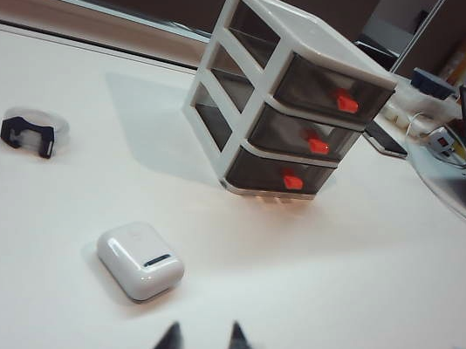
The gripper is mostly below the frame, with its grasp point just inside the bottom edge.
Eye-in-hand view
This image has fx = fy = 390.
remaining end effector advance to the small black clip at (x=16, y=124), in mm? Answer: I'd say 222 millimeters.
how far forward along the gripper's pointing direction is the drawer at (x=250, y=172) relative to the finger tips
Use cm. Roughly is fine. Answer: 28 centimeters along the approach axis.
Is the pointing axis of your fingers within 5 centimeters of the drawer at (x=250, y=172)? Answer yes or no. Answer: no
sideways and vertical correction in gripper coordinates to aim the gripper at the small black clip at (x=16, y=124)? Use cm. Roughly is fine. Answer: The gripper should go 17 centimeters left and 3 centimeters down.
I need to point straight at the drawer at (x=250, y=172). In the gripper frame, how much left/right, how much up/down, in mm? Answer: In the gripper's own frame, pointing the fingers straight at the drawer at (x=250, y=172) calls for a shift of 12 millimeters right and 102 millimeters down.
